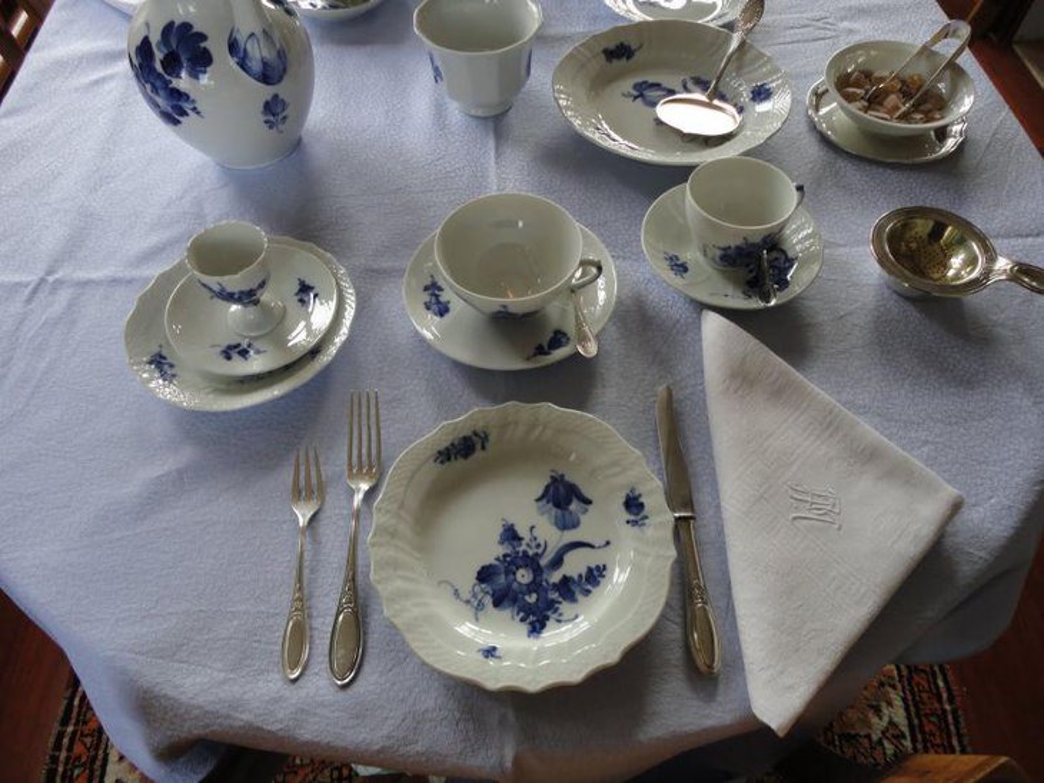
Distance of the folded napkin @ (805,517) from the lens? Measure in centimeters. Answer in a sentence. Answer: The camera is separated from the folded napkin @ (805,517) by 62.2 cm.
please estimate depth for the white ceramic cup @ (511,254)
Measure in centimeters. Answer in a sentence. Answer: The distance between the lens and the white ceramic cup @ (511,254) is 76.5 cm.
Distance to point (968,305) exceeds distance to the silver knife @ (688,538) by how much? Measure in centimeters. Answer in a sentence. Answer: The depth of point (968,305) exceeds that of the silver knife @ (688,538) by 11.3 cm.
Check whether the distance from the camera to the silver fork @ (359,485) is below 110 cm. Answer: yep
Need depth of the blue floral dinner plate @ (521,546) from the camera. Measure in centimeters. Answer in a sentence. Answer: The estimated depth of the blue floral dinner plate @ (521,546) from the camera is 62.8 cm.
